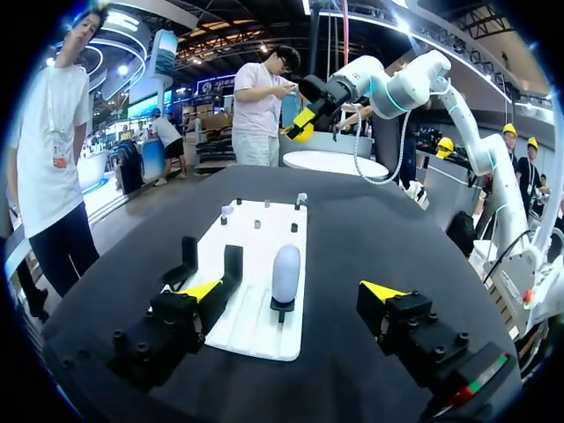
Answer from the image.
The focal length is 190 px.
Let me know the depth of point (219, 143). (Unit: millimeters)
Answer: It's about 2770 mm away.
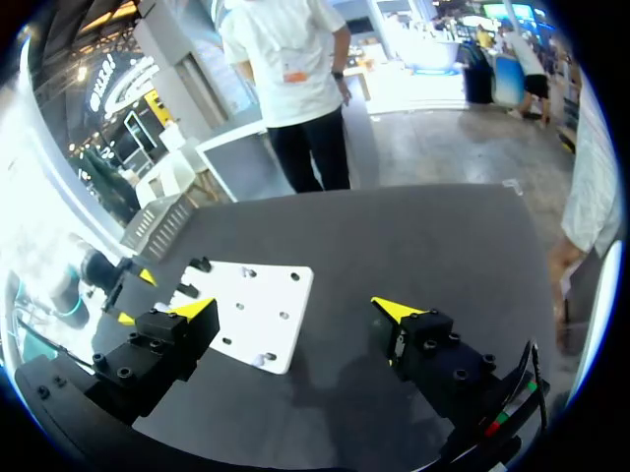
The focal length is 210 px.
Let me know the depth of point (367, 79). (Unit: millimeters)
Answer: It's about 2328 mm away.
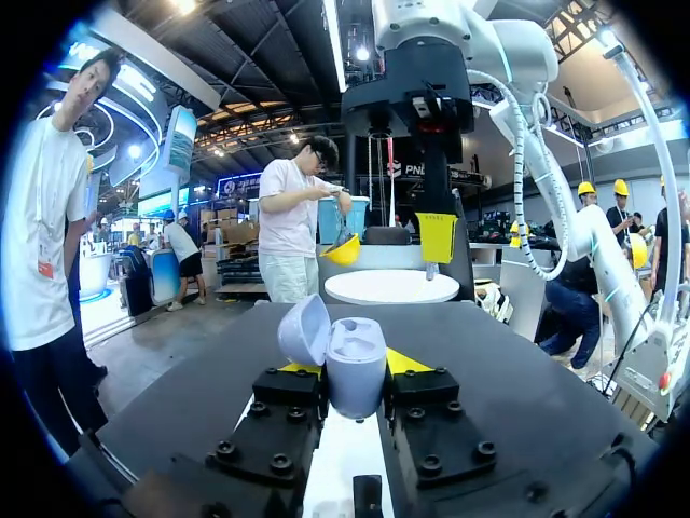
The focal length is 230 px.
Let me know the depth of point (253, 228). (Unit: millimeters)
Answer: It's about 2955 mm away.
